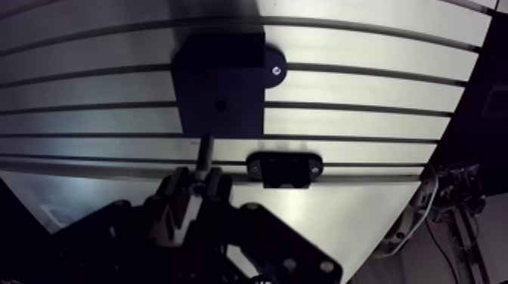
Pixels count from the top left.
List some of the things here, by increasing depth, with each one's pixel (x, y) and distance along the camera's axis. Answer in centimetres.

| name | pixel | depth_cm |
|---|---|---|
| black plastic bracket | [220, 81] | 22.3 |
| black plastic bracket | [275, 169] | 38.0 |

